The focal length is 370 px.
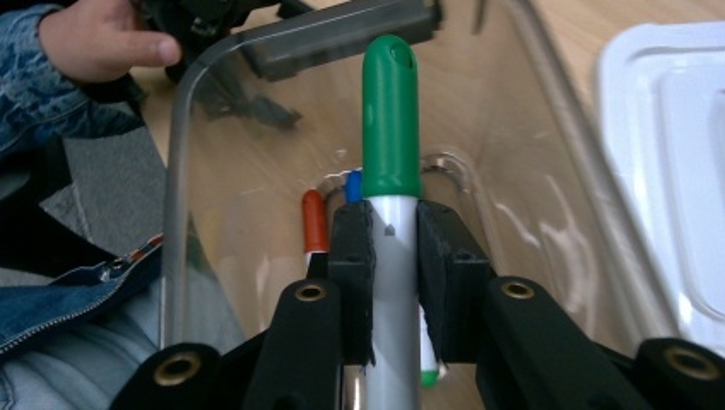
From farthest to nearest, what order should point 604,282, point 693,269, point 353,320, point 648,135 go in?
point 648,135
point 693,269
point 604,282
point 353,320

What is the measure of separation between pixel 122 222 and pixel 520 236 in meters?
1.131

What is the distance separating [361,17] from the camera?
0.173m

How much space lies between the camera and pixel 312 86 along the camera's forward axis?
0.210m

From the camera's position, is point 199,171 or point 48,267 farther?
point 48,267

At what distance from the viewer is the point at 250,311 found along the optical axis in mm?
265

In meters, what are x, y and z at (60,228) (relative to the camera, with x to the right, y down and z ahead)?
(-0.339, 0.026, 0.415)

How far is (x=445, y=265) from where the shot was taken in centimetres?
7.5

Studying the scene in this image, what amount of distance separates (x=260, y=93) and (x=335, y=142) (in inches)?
3.85

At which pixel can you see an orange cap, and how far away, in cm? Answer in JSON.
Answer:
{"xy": [315, 221], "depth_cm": 25.9}

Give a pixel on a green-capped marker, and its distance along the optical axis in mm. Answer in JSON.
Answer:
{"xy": [390, 128], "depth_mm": 107}

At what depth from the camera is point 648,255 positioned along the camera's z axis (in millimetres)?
113

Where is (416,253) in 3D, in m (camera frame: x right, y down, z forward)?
(0.015, 0.013, 0.100)

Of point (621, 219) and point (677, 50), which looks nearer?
point (621, 219)

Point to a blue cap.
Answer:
(354, 181)

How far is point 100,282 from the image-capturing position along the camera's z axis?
1.130 feet

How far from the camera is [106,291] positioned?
0.327 meters

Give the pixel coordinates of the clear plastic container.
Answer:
(175, 171)

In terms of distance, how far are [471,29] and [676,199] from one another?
168mm

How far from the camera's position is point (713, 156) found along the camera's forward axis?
0.747 ft

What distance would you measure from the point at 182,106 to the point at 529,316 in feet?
0.549
